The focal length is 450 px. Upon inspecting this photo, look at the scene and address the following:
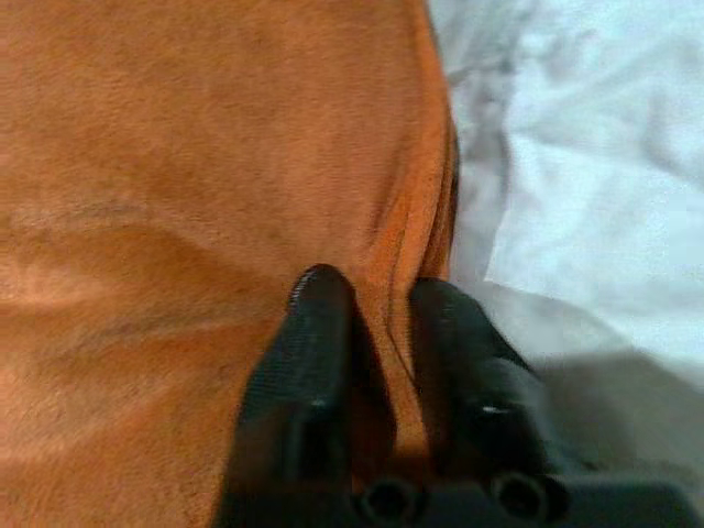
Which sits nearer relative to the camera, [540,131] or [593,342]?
[593,342]

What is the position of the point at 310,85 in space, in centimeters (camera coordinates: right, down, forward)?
(-1.0, -4.4, 11.0)

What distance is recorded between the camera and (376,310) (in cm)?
9.7

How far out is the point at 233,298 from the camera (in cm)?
10.3

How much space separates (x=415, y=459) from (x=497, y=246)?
0.168 ft

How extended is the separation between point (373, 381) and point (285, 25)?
8.8cm

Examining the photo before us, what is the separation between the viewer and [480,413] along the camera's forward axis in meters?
0.062

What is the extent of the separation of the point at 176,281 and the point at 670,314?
102 mm

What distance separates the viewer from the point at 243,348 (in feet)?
0.337

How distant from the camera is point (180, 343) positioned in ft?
0.332

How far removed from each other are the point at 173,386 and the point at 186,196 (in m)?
0.043

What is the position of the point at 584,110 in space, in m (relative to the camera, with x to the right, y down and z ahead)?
(0.058, -0.038, 0.112)

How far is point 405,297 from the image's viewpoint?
96 mm

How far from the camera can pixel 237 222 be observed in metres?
0.106

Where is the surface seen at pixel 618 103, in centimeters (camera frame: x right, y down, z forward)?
(6.5, -3.8, 10.8)

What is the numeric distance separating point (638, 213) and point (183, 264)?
0.331 ft

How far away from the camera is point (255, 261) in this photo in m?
0.105

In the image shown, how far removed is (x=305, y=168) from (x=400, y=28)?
0.150 feet

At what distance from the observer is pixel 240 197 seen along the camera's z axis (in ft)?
0.350
